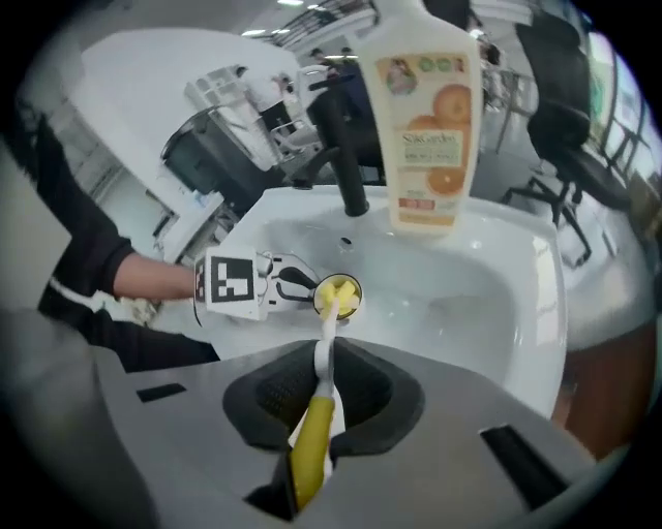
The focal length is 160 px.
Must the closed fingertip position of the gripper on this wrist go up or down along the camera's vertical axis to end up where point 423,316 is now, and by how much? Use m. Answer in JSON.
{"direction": "down", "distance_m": 0.047}

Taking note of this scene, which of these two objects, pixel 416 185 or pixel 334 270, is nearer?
pixel 416 185

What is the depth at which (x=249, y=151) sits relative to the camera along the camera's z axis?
45.39 inches

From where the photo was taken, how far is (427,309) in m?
0.255

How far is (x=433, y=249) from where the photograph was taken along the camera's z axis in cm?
20.1

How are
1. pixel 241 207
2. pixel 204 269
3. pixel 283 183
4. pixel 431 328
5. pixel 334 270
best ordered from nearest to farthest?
pixel 204 269
pixel 431 328
pixel 334 270
pixel 241 207
pixel 283 183

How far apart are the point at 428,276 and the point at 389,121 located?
0.226m

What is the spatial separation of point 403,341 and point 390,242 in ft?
0.590

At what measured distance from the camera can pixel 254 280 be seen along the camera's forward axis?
185 mm

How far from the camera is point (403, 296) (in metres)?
0.283

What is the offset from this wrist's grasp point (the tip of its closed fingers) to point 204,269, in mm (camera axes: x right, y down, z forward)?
(-127, -46, 35)

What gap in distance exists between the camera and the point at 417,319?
25.7 centimetres

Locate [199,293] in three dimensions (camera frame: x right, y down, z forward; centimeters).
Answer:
(-15.5, 3.7, 15.2)

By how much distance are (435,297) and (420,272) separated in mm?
60

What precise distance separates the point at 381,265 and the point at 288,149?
1365 millimetres

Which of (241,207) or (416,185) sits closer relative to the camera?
(416,185)

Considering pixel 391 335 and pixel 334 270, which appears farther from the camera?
pixel 334 270

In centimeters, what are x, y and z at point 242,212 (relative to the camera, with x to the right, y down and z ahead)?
(-81.8, -47.4, 132.0)

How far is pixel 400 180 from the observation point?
15.8 cm

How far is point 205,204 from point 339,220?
917 millimetres

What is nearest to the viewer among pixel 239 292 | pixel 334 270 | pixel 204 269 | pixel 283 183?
pixel 204 269

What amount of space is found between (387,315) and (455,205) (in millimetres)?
220

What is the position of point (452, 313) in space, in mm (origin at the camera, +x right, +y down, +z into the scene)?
(209, 87, 219)

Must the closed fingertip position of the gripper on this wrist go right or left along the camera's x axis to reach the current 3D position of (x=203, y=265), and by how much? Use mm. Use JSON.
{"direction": "left", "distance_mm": 132}

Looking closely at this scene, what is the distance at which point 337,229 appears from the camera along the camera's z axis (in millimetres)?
287

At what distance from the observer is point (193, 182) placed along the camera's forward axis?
103.0cm

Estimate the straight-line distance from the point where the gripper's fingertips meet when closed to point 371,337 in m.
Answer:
0.206
